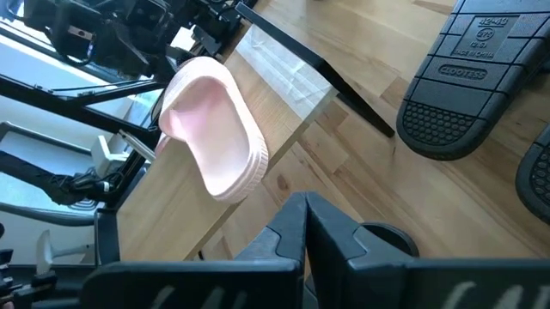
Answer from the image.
1. In which direction and by how much should the end effector translate sideways to align with the black slide at (487, 55), in cm?
right by 17.8
2. Which way, up or down in its own camera frame, should the end effector shift to point directly at the black slide at (487, 55)?
up
3. depth from camera for the black slide at (487, 55)
In cm, please. Leave out the unit.
25.1
